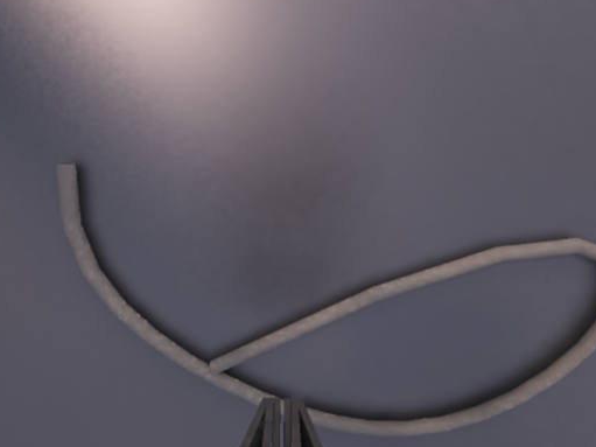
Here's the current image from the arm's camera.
Depth of point x=47, y=301 from the viewer (centimeters)? Number only.
=> 12.9
Compute the norm of the vector from point x=419, y=404 to point x=351, y=104. [centimeters] Number only.
=> 13.0
How far is point x=130, y=189 from me, looking through this camera (centimeters)? Number only.
=> 12.1
Which object has the greater depth, point x=404, y=53 or point x=419, y=404?
=> point x=419, y=404
Based on this photo, what's the distance between point x=404, y=53 and point x=47, y=301 (centimeters)? Number only.
=> 16.5
depth of point x=376, y=151
[centimeters] Number only.
=> 12.1
